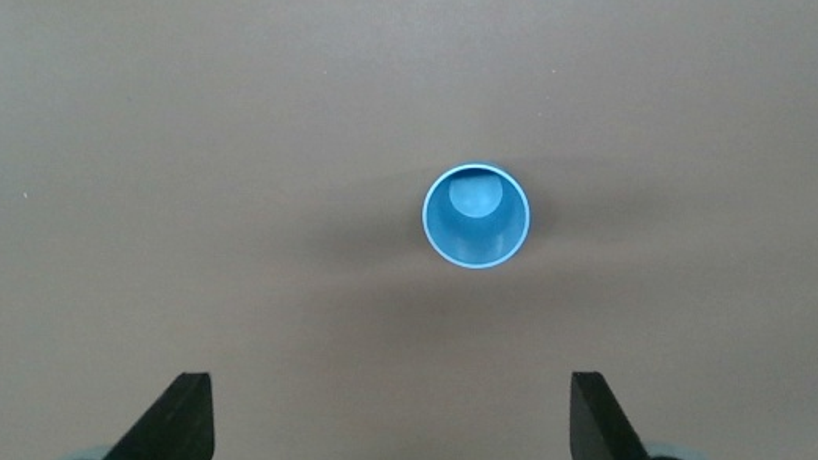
How far is the blue cup beyond where the jaws currently end, along the gripper axis? A rough figure will do. Answer: 38 cm
How far left or right of the fingertips is the blue cup? A rough figure will do. Answer: 5 cm to the right
